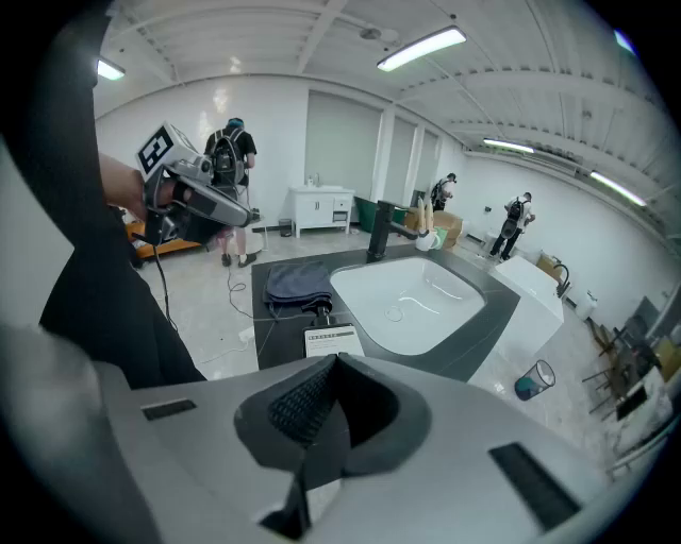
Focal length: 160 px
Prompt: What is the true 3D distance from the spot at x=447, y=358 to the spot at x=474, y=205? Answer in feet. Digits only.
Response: 17.8

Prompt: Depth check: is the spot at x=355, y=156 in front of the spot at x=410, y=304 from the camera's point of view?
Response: no

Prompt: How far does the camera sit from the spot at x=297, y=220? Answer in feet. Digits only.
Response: 8.3

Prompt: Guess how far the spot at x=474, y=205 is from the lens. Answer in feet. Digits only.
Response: 11.9

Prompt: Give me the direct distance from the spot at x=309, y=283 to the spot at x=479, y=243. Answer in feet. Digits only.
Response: 17.3

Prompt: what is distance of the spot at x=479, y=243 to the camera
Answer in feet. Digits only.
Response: 12.0

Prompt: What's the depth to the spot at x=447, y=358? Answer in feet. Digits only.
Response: 0.8

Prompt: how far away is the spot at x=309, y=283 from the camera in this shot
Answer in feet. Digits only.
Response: 1.2

